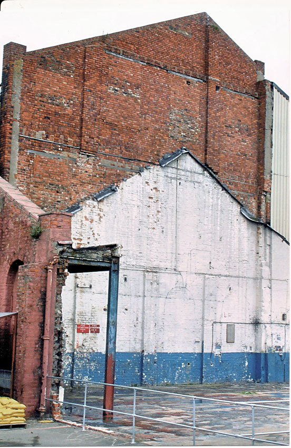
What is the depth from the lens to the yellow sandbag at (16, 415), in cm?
1177.3
